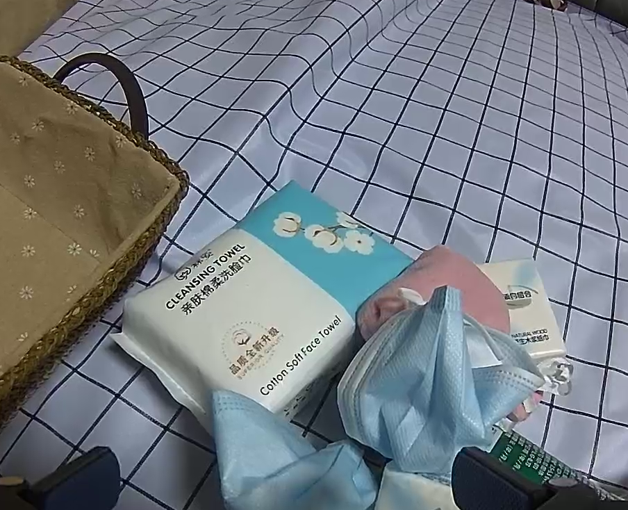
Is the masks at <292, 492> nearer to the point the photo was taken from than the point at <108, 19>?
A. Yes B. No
A
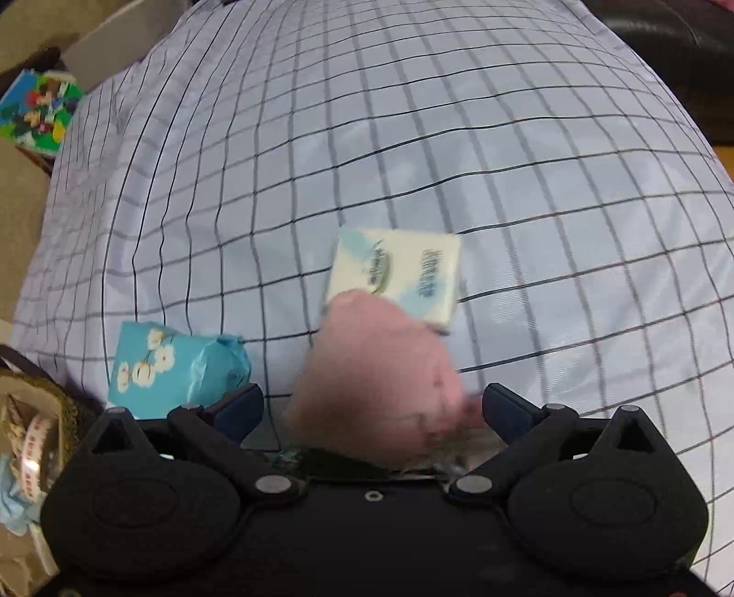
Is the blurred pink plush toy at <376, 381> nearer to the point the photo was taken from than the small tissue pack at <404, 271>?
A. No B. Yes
B
